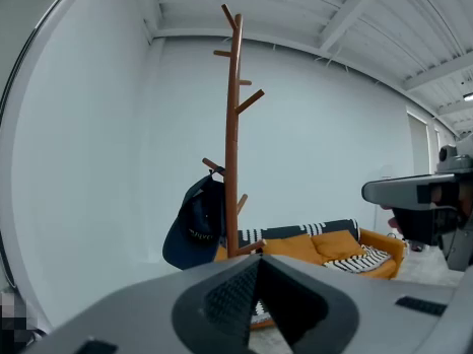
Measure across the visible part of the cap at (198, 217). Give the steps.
Actual span ≈ 13.0 cm
Edge pixels: (179, 208), (225, 229)
Apparent span = √((225 - 179)² + (229 - 208)²) = 51 px
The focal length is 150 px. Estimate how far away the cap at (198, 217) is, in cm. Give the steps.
Distance = focal length · actual span / apparent span = 150 · 13.0 / 51 = 38.2 cm
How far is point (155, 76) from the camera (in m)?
1.042
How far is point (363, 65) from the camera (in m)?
1.407
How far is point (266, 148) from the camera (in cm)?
133.5
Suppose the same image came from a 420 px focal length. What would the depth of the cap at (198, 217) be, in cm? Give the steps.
Distance = focal length · actual span / apparent span = 420 · 13.0 / 51 = 107.1 cm
